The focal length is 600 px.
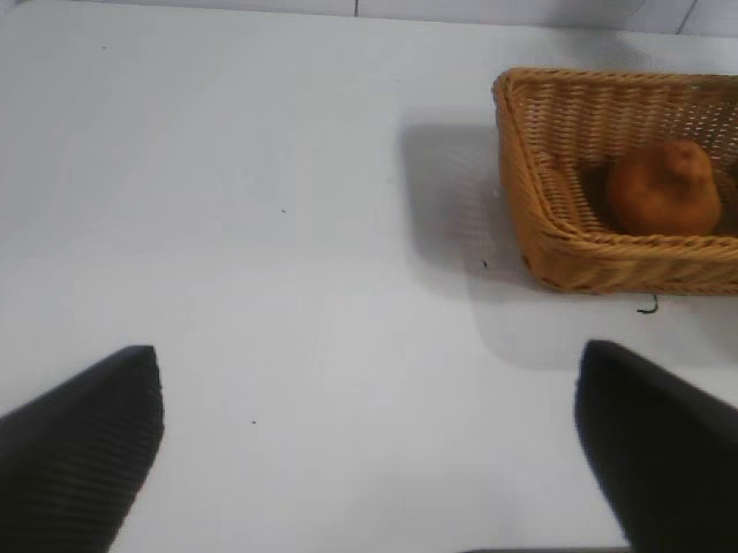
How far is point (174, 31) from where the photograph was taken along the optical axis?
0.615m

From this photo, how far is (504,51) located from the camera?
2.125 ft

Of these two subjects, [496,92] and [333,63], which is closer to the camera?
[496,92]

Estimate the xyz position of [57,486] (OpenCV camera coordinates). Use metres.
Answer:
(-0.046, 0.032, 0.086)

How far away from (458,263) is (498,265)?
3.1cm

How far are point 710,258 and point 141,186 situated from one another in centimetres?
41.2

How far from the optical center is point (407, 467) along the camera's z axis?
34.9cm

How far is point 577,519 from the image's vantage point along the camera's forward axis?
33.9 centimetres

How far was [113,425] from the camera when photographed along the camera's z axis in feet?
0.336

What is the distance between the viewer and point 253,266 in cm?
43.3

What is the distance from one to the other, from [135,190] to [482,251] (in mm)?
276

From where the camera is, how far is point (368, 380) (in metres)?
0.383

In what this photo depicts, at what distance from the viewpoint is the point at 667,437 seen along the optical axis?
0.305 feet

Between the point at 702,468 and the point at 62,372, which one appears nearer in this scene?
the point at 702,468

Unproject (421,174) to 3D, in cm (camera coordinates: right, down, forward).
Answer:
(3.9, -7.4, 51.1)

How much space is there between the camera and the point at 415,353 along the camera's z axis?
39.8 centimetres

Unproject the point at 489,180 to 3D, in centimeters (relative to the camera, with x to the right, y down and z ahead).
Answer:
(9.7, -7.0, 51.3)

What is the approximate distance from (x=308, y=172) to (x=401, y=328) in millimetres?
169

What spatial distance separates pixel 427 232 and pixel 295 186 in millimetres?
115

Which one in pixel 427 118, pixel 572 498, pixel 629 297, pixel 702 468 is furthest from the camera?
pixel 427 118

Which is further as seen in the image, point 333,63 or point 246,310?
point 333,63

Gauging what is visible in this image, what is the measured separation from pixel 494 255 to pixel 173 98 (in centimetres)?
32.3

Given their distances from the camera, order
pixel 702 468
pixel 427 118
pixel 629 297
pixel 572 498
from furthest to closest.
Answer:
pixel 427 118, pixel 629 297, pixel 572 498, pixel 702 468
